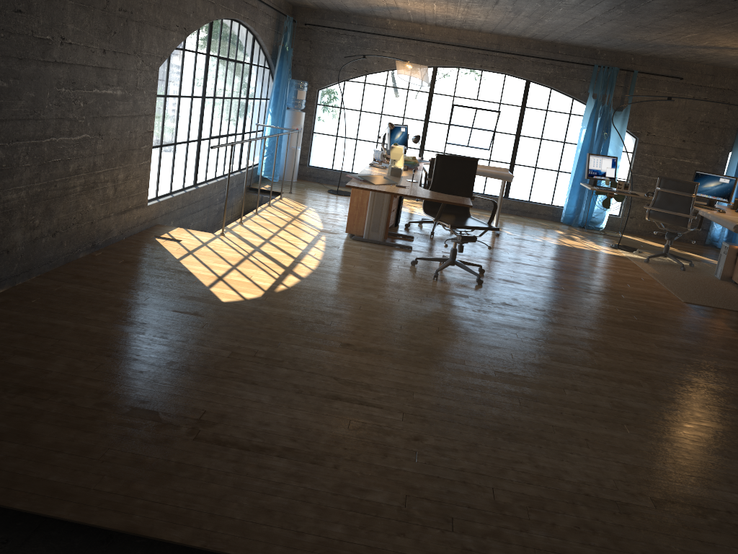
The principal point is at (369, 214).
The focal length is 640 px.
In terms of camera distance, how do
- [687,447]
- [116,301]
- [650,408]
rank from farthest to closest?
[116,301], [650,408], [687,447]

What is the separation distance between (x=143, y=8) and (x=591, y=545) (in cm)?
450

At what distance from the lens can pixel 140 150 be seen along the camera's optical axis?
5.17 m

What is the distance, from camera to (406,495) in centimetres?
236

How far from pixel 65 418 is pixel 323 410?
107cm

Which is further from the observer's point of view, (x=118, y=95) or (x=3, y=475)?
(x=118, y=95)

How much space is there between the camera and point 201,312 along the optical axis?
382 centimetres

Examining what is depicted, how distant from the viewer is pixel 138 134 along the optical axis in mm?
5084

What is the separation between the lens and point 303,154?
9.66 metres

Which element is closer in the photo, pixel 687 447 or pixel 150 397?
pixel 150 397

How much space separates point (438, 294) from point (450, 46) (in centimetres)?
526

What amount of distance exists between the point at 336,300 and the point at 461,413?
1.56 metres

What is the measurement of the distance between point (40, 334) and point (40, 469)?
1.19 metres

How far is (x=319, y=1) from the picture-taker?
27.4 ft

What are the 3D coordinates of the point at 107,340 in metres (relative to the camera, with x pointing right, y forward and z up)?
(-1.34, 3.26, -0.64)

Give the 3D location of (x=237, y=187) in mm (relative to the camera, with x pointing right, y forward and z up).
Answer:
(-1664, 8050, 344)

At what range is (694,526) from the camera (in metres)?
2.44

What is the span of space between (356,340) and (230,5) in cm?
439

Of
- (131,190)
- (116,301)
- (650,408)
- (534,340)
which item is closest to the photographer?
(650,408)

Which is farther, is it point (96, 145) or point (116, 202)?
point (116, 202)

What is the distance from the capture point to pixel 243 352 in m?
3.37

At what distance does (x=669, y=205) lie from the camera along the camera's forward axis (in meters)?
7.28

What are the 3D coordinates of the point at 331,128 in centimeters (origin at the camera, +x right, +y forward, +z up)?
(-147, 2520, 342)
